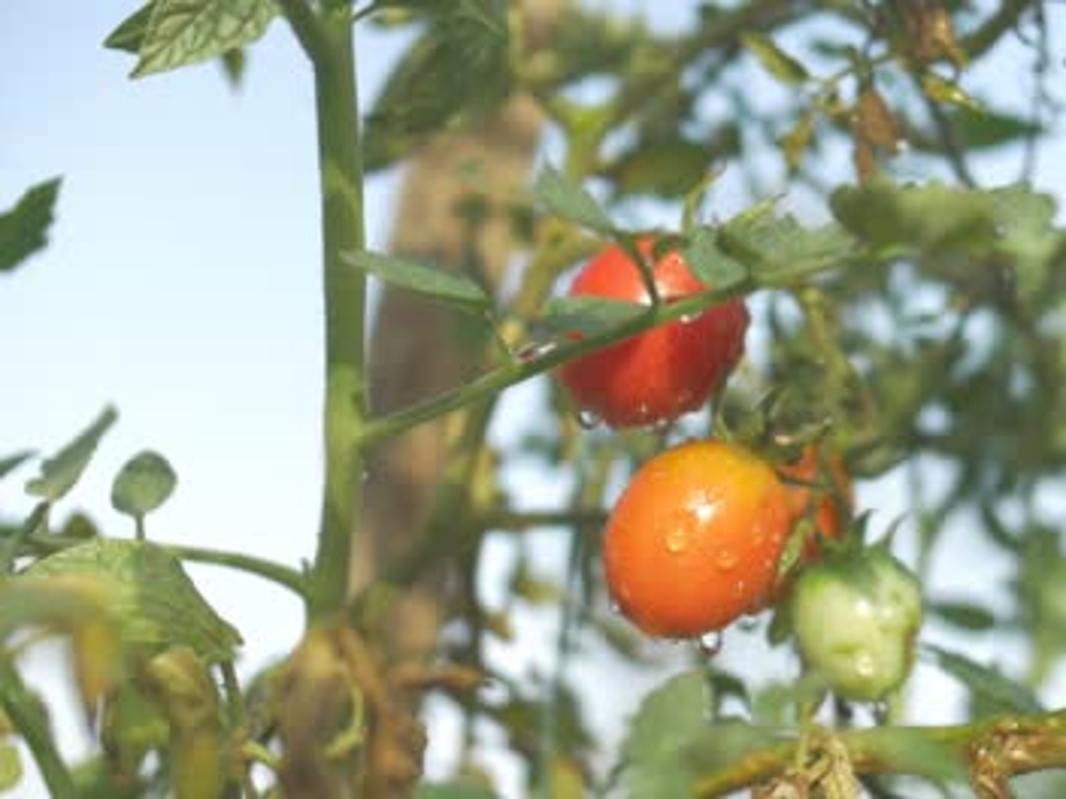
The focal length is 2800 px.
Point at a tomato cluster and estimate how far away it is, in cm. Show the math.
Pixel: (728, 500)
Edge pixels: (576, 276), (867, 694)
Size in pixels = √((867 - 576)² + (694 - 276)²) = 509 px
Physical size ≈ 12.2 cm
Depth = focal length × physical size / size in pixels = 2800 × 12.2 / 509 = 67.1 cm
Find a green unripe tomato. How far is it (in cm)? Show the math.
Pixel: (858, 621)
Edge pixels: (849, 555), (867, 700)
Size in pixels = √((867 - 849)² + (700 - 555)²) = 146 px
Physical size ≈ 3.5 cm
Depth = focal length × physical size / size in pixels = 2800 × 3.5 / 146 = 67.1 cm
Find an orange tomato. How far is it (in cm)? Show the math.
Pixel: (698, 540)
Edge pixels: (637, 624), (755, 455)
Size in pixels = √((755 - 637)² + (624 - 455)²) = 206 px
Physical size ≈ 4.9 cm
Depth = focal length × physical size / size in pixels = 2800 × 4.9 / 206 = 66.6 cm
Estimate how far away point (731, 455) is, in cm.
67.5
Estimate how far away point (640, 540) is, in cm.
67.2
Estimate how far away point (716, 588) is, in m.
0.667
